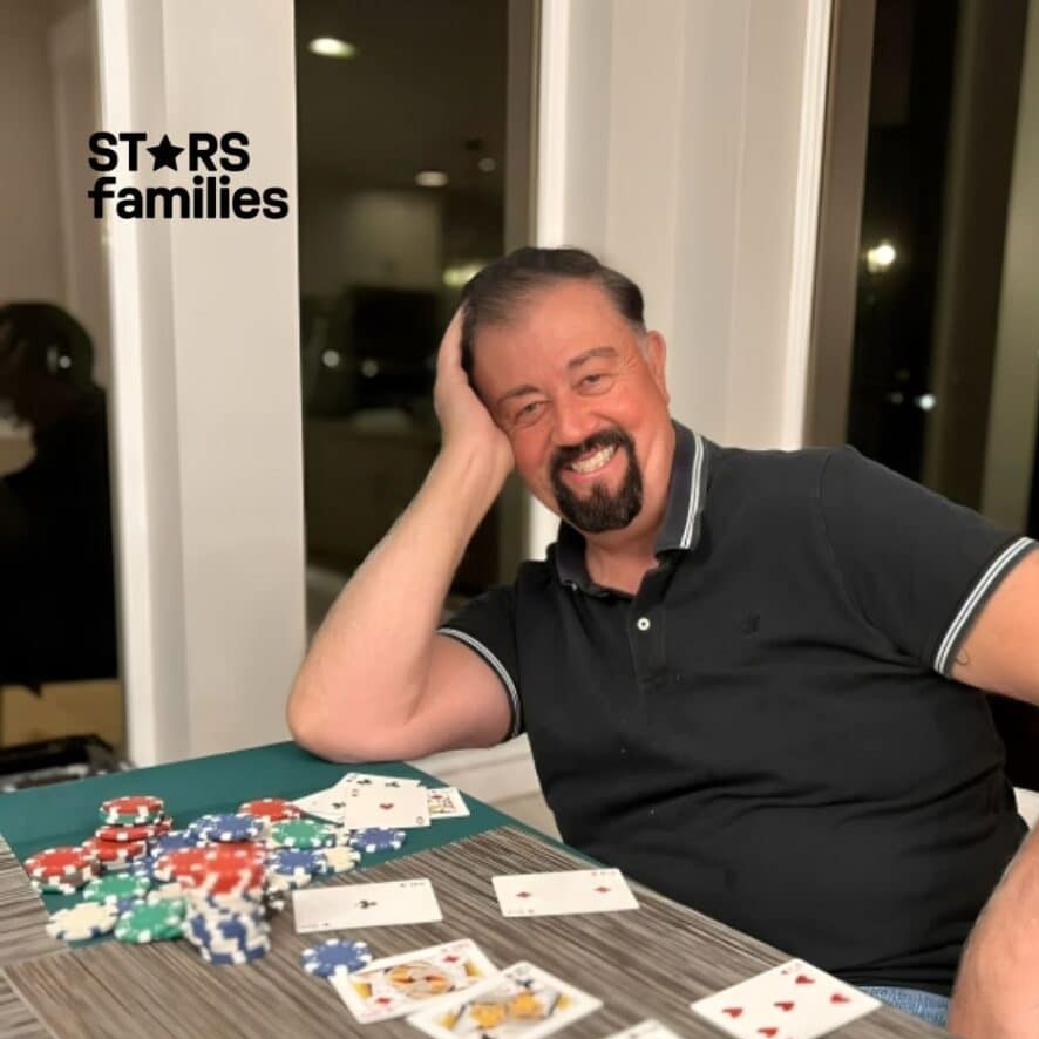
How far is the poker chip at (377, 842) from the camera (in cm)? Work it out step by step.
Opposite edges: (348, 844), (406, 840)
Real size ~ 5.8 cm
Size in pixels = sqrt((406 - 348)**2 + (844 - 840)**2) = 58 px
Focal length ~ 1240 px
Depth = focal length * real size / size in pixels = 1240 * 5.8 / 58 = 124.0 cm
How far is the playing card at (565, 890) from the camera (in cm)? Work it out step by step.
Opposite edges: (495, 899), (631, 889)
Real size ~ 12.3 cm
Size in pixels = sqrt((631 - 495)**2 + (899 - 889)**2) = 136 px
Depth = focal length * real size / size in pixels = 1240 * 12.3 / 136 = 112.1 cm
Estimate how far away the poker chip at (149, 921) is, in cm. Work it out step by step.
Opposite edges: (114, 926), (184, 921)
Real size ~ 5.9 cm
Size in pixels = sqrt((184 - 114)**2 + (926 - 921)**2) = 70 px
Depth = focal length * real size / size in pixels = 1240 * 5.9 / 70 = 104.5 cm
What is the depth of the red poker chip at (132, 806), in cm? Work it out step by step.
Opposite edges: (99, 809), (164, 806)
Real size ~ 6.6 cm
Size in pixels = sqrt((164 - 99)**2 + (809 - 806)**2) = 65 px
Depth = focal length * real size / size in pixels = 1240 * 6.6 / 65 = 125.9 cm
